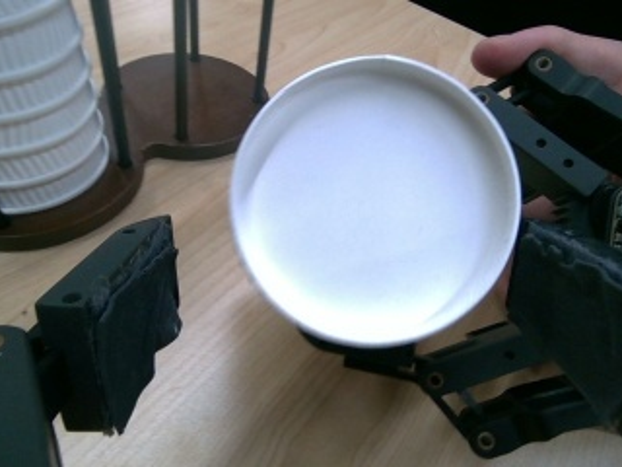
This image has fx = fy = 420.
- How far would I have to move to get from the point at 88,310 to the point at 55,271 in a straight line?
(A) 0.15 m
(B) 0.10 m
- (A) 0.15 m
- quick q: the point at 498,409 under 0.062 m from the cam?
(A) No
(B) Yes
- (A) No
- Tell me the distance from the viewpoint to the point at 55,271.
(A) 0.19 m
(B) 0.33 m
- (A) 0.19 m
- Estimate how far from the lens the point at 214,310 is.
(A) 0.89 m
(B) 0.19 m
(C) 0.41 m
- (B) 0.19 m
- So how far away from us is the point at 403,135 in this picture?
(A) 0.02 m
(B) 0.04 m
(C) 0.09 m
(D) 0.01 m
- (C) 0.09 m
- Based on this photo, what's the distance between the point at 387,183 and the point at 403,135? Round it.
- 0.01 m
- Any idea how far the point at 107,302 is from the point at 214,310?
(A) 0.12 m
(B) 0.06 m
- (A) 0.12 m
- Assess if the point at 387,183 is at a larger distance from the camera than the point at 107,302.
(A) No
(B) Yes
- (B) Yes
